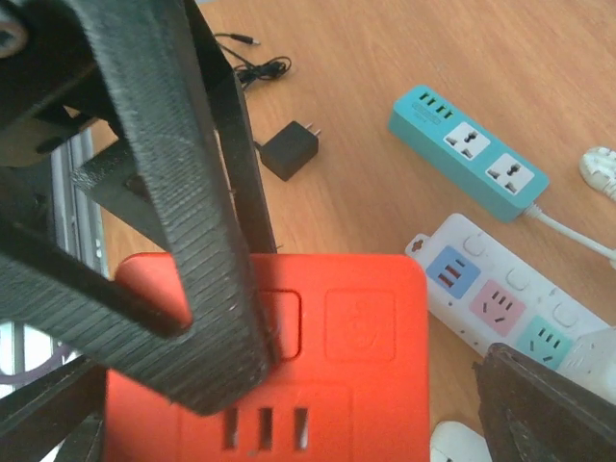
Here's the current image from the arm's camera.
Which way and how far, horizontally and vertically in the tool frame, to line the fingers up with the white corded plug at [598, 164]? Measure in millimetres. Right: 273 mm, then down: 27 mm.
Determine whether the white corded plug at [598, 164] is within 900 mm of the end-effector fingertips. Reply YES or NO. YES.
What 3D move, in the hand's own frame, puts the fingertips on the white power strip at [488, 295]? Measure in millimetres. Right: 142 mm, then down: 105 mm, then forward: 174 mm.
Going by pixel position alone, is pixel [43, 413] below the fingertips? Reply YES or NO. YES.
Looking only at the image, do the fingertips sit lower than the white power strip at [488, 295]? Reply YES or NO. YES.
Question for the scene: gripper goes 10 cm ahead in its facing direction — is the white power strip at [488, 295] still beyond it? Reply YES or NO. YES.
